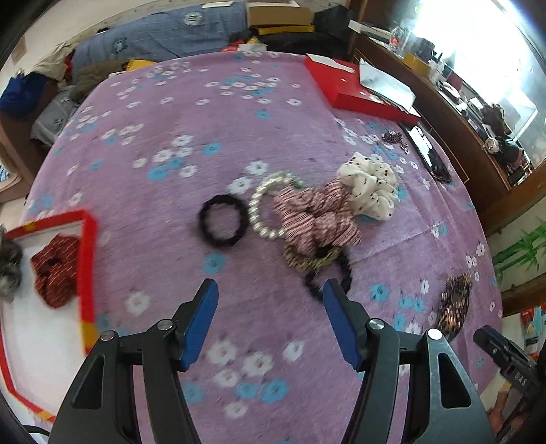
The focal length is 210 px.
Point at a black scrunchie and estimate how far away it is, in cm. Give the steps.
Location: (228, 199)
Edge pixels: (198, 223), (248, 217)
Size in pixels = √((248 - 198)² + (223 - 217)²) = 50 px
Physical size ≈ 5.2 cm
Depth = focal length · physical size / size in pixels = 210 · 5.2 / 50 = 21.8 cm
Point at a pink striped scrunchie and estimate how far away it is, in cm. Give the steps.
Location: (315, 216)
Edge pixels: (308, 188), (323, 246)
Size in pixels = √((323 - 308)² + (246 - 188)²) = 60 px
Physical size ≈ 5.7 cm
Depth = focal length · physical size / size in pixels = 210 · 5.7 / 60 = 19.9 cm
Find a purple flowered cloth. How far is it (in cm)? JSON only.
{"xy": [171, 134], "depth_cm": 26.3}
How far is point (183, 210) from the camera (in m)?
0.215
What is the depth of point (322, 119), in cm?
31.8
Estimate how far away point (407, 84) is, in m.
0.502
